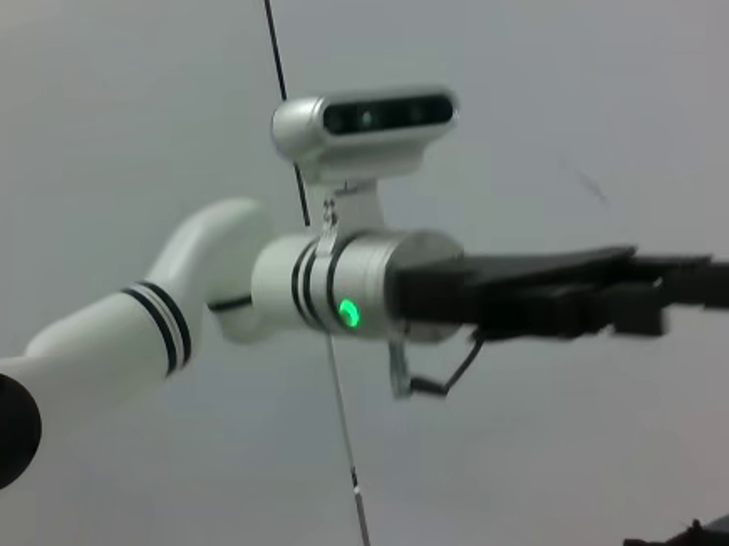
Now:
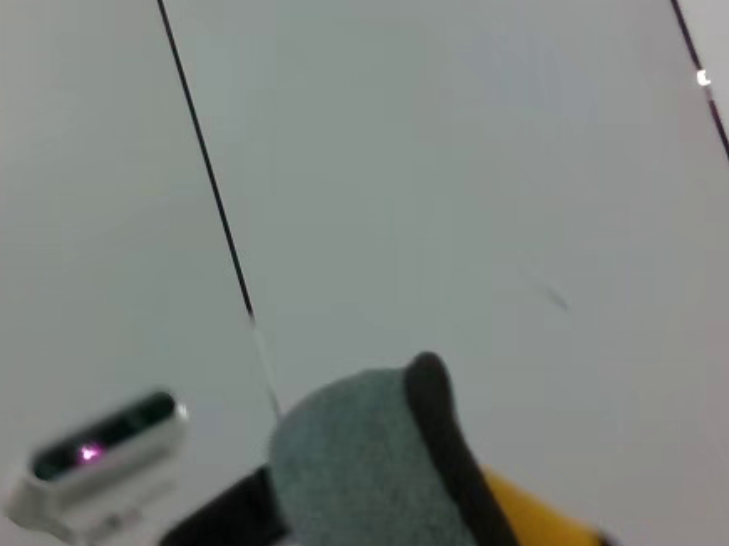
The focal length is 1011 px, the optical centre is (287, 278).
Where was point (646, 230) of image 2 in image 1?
[684, 130]
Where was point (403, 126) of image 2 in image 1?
[460, 8]
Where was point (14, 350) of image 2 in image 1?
[69, 191]
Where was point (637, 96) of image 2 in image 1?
out of view
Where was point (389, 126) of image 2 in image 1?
[447, 7]
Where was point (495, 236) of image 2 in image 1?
[538, 124]
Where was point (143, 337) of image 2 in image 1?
[192, 190]
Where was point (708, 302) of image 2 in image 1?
out of view
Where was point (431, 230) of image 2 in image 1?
[477, 112]
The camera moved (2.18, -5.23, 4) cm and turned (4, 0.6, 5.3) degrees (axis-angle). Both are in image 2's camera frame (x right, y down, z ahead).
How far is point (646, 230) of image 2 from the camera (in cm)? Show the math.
In image 1: (684, 130)
Lens distortion: small
Without the rotation = (684, 130) rotated by (-4, -0.6, -5.3) degrees = (656, 167)
Disparity in y = 167 − 230 = -63 px
Pixels from centre = 167 − 278 = -111 px
Depth = (focal length × move down − pixels from centre × move ahead) ÷ disparity = (1011 × (-5.23) − (-111) × 4) ÷ (-63) = (-5287.53 − (-444)) ÷ (-63) = -4843.53 ÷ (-63) = 76.9 cm
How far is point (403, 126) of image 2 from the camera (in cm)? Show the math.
In image 1: (460, 8)
Lens distortion: small
Without the rotation = (460, 8) rotated by (-4, -0.6, -5.3) degrees = (424, 69)
Disparity in y = 69 − 126 = -57 px
Pixels from centre = 69 − 278 = -209 px
Depth = (focal length × move down − pixels from centre × move ahead) ÷ disparity = (1011 × (-5.23) − (-209) × 4) ÷ (-57) = (-5287.53 − (-836)) ÷ (-57) = -4451.53 ÷ (-57) = 78.1 cm
